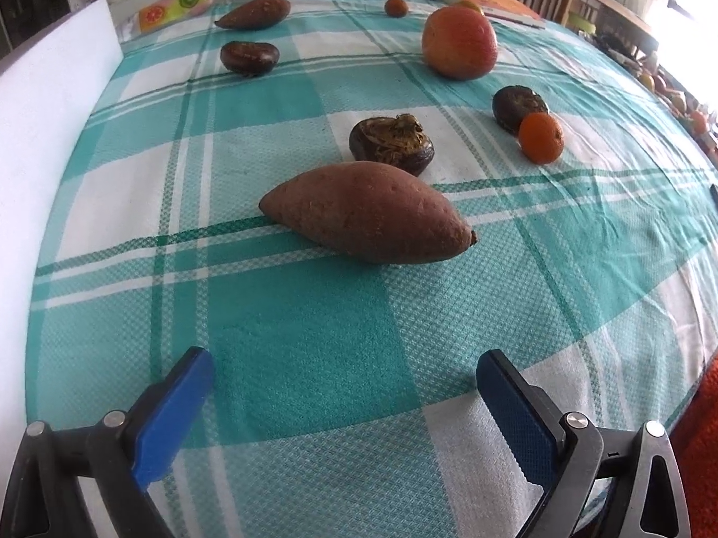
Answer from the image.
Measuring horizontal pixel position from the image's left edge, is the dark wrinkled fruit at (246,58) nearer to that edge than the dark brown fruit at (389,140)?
yes
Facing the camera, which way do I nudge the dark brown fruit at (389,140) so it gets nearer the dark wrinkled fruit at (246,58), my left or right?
right
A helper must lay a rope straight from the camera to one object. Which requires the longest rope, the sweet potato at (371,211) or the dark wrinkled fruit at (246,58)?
the dark wrinkled fruit
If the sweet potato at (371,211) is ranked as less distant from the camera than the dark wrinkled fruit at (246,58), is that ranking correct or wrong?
correct
